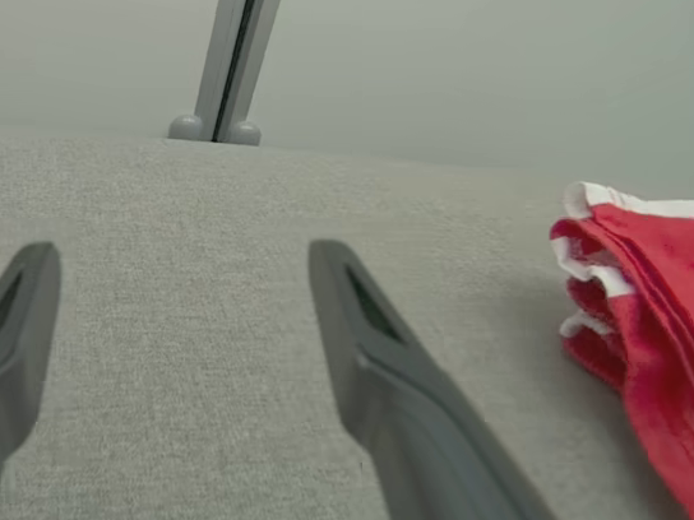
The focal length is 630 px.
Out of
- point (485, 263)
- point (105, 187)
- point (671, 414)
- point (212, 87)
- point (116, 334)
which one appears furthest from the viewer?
point (212, 87)

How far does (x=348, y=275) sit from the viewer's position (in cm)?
9.7

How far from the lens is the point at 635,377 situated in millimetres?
248

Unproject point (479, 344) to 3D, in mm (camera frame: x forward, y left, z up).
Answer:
(285, -53, -35)

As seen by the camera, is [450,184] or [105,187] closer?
[105,187]

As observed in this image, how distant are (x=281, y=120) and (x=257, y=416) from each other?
1.920ft

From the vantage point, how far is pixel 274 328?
0.248m

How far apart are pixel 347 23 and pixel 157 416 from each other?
0.599m

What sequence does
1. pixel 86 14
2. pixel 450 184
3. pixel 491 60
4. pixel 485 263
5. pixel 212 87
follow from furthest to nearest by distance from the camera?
pixel 491 60
pixel 212 87
pixel 86 14
pixel 450 184
pixel 485 263

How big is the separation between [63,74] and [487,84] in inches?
20.31

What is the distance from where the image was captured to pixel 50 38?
581 mm

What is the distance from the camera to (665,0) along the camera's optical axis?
2.758ft

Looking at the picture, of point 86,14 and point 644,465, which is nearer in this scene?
point 644,465

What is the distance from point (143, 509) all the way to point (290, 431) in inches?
2.22

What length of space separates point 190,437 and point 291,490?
1.34 inches

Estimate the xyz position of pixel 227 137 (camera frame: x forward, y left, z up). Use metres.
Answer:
(0.742, 0.141, 0.149)

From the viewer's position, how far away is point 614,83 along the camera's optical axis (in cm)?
89.7

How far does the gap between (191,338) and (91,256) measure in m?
0.060

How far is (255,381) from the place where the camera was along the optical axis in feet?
0.730

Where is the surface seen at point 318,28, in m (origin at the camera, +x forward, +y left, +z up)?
(0.693, 0.030, 0.258)

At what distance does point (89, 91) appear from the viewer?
0.633 metres

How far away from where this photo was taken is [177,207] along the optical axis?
30.3 cm

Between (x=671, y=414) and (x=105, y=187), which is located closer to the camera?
(x=671, y=414)
